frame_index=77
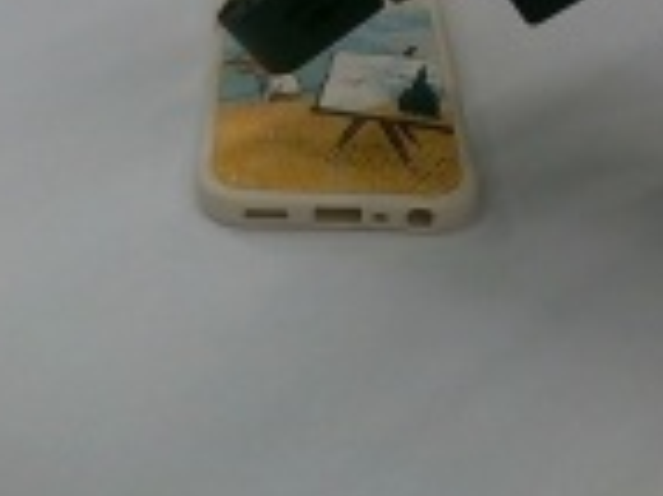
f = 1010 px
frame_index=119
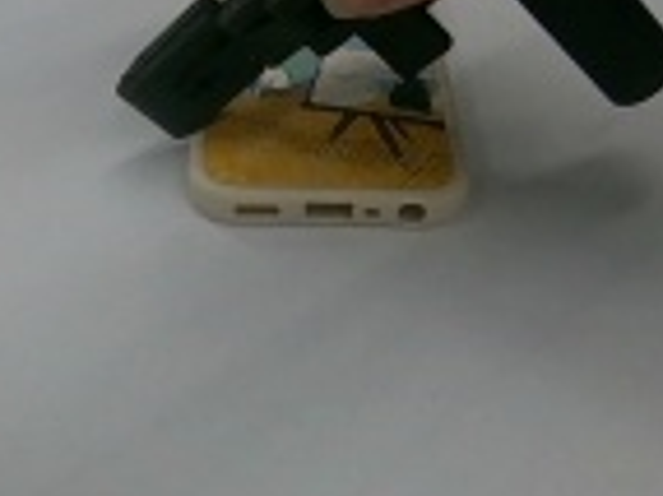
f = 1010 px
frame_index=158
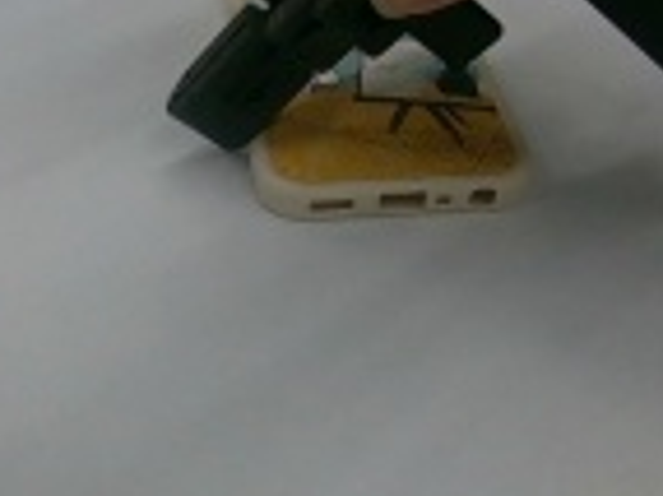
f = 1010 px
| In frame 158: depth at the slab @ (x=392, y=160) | 295 millimetres. |
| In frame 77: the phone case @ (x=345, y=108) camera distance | 315 millimetres. |
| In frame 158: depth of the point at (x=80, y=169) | 304 millimetres. |
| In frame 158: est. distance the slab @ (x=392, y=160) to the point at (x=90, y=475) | 129 millimetres. |
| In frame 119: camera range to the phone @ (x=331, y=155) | 296 millimetres. |
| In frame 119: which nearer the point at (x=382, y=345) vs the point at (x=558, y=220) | The point at (x=382, y=345). |
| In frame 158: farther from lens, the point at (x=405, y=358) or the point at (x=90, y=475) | The point at (x=405, y=358). |
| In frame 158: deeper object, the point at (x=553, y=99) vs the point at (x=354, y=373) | The point at (x=553, y=99). |
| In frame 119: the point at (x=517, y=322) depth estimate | 267 millimetres. |
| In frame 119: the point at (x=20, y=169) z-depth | 303 millimetres. |
